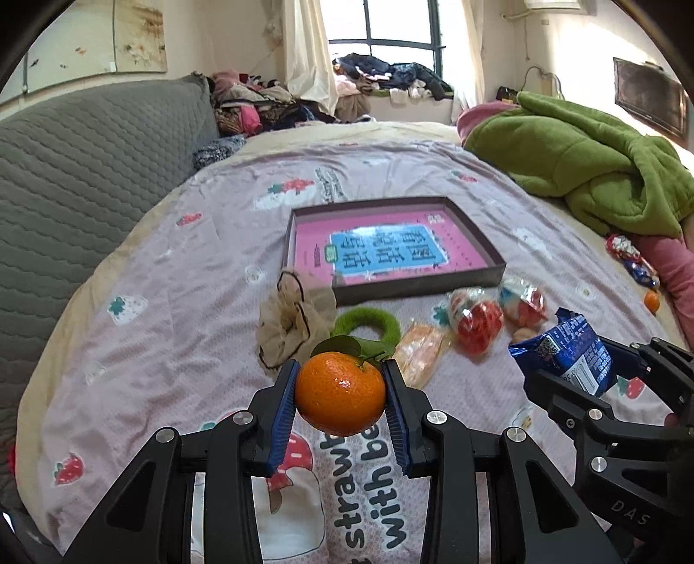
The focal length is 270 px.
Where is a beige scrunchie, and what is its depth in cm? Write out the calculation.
Location: (289, 321)
Opposite edges: (265, 368), (319, 283)
Size in pixels = √((319 - 265)² + (368 - 283)²) = 101 px
True size ≈ 10.2 cm
Distance from the camera = focal length × true size / size in pixels = 270 × 10.2 / 101 = 27.3 cm
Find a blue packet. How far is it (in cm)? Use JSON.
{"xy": [563, 351], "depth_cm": 9.9}
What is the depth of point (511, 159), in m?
0.627
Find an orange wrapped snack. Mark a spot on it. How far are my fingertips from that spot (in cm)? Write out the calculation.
Where the fingertips would meet: pixel (342, 367), depth ≈ 13.1 cm
Orange wrapped snack: pixel (423, 351), depth ≈ 23.0 cm
Ahead = object depth - fingertip depth = 23.0 - 13.1 = 9.9 cm
Right of the fingertips ≈ 7.2 cm
Down from the fingertips ≈ 1.3 cm
Straight-line distance = √(ahead² + right² + down²) = √(9.9² + 7.2² + 1.3²) = 12.3 cm
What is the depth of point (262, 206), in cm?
54.2
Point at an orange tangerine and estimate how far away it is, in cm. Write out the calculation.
Location: (341, 392)
Opposite edges: (297, 378), (383, 411)
Size in pixels = √((383 - 297)² + (411 - 378)²) = 92 px
True size ≈ 3.5 cm
Distance from the camera = focal length × true size / size in pixels = 270 × 3.5 / 92 = 10.3 cm
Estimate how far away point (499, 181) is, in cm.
56.8
